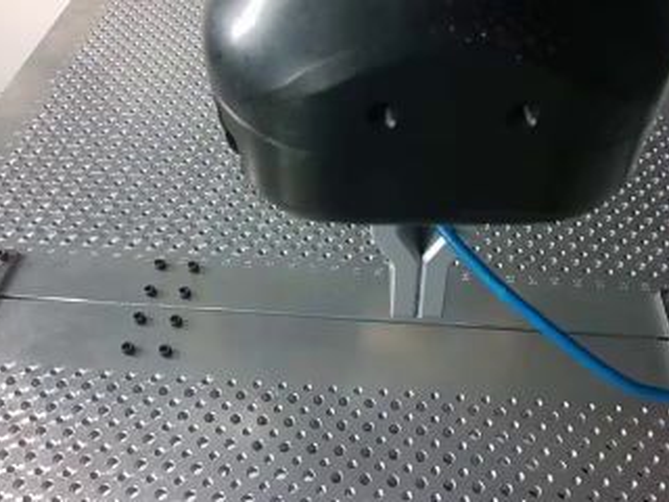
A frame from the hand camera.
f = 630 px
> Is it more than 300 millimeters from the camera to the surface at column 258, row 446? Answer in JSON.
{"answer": true}
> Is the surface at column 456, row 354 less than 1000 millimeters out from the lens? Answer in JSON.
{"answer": true}
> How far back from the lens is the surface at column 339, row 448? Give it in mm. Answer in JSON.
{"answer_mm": 466}
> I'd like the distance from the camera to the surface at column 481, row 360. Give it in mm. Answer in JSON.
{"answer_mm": 509}
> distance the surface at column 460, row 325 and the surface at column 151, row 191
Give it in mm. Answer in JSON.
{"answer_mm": 338}
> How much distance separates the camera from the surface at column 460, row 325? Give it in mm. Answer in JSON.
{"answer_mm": 534}
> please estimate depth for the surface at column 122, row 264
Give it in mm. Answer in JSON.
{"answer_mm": 588}
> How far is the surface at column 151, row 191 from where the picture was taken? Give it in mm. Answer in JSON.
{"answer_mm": 654}
